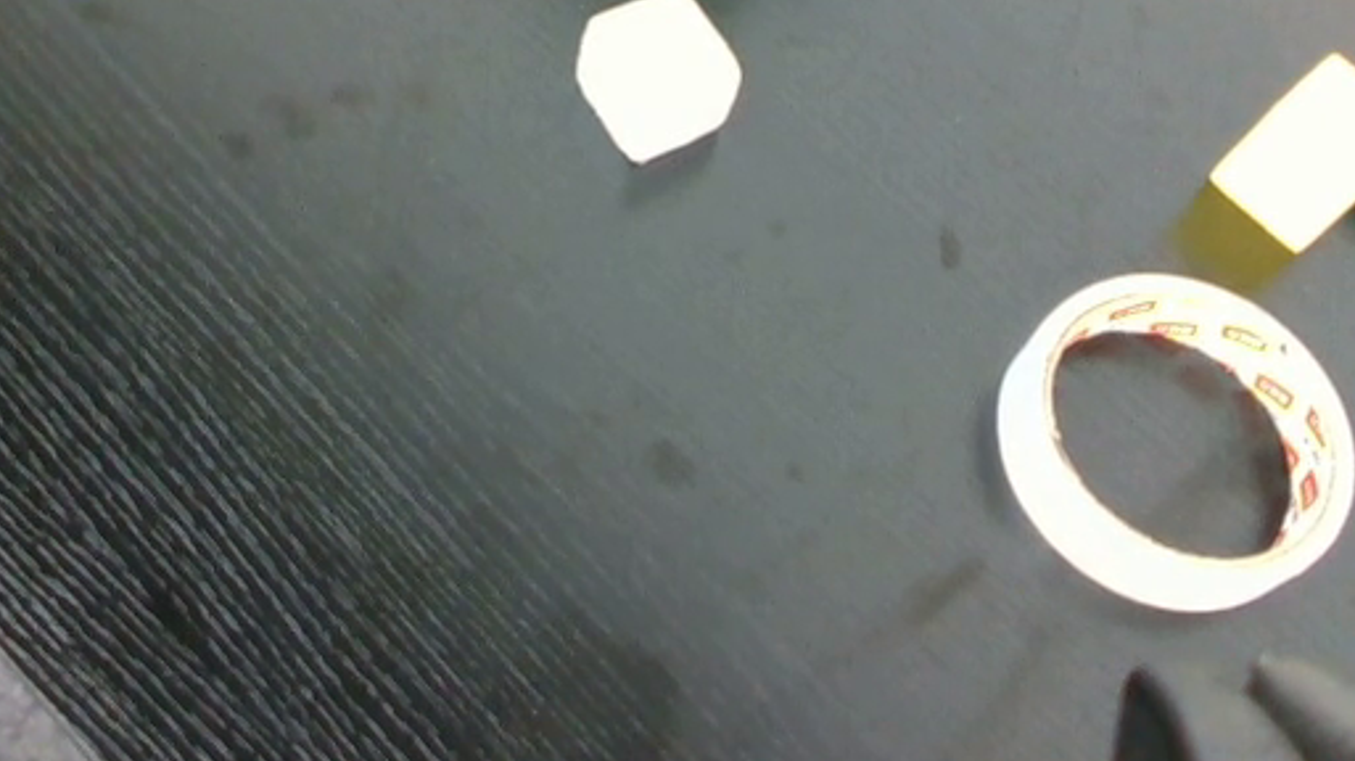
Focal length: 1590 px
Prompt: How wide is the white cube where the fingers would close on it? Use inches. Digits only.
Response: 1.7

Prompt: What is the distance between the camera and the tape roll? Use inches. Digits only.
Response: 17.7

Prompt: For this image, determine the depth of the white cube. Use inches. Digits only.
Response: 17.9

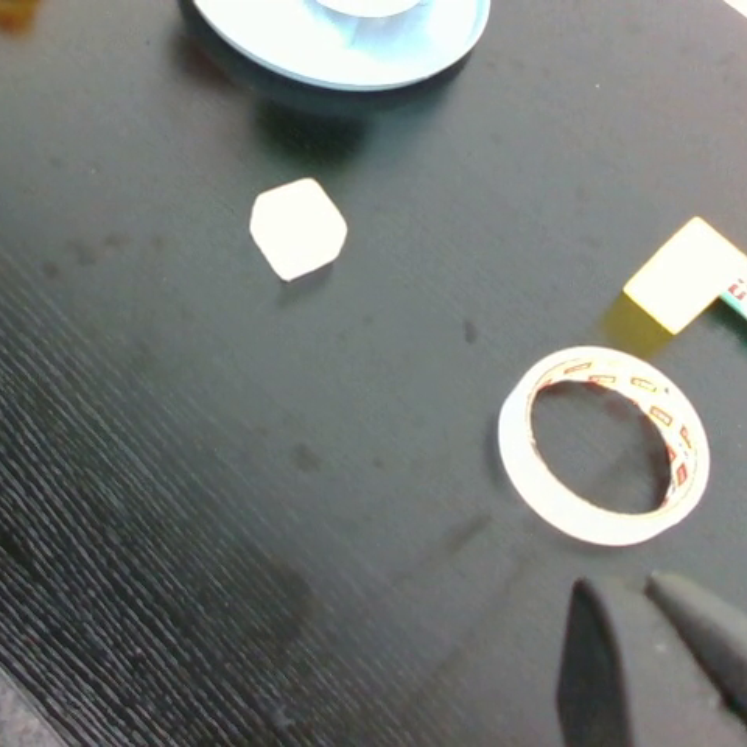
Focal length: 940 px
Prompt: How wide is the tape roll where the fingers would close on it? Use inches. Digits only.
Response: 3.6

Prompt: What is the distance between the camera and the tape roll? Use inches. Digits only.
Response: 17.7

